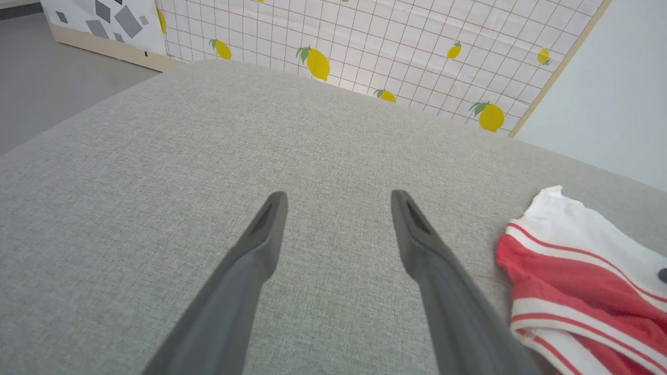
Is the spot at (260, 278) nearer the camera than the spot at (316, 364) is? (yes/no)
Yes.
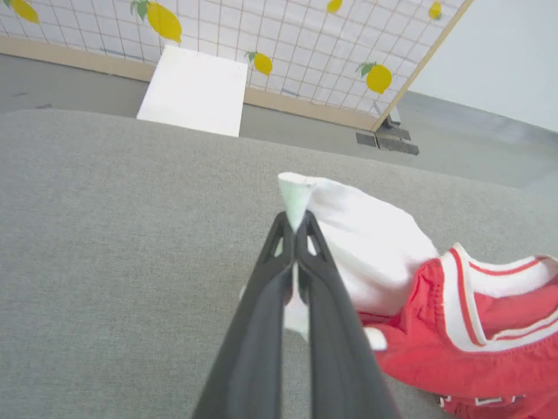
Is the spot at (9, 239) nearer the camera than the spot at (536, 390) is? (yes/no)
No.
